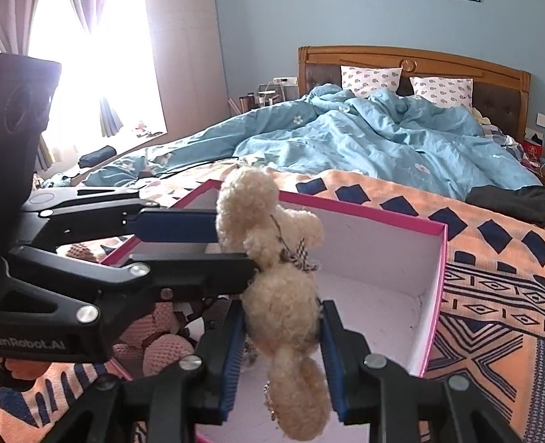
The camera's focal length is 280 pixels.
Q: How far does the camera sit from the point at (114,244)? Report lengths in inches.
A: 18.1 inches
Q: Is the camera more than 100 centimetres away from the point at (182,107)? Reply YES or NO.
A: YES
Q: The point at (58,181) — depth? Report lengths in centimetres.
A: 166.1 centimetres
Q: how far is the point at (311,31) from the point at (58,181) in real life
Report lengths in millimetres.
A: 2265 millimetres
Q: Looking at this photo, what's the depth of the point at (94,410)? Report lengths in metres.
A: 0.051 metres
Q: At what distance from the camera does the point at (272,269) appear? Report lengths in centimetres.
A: 11.6 centimetres
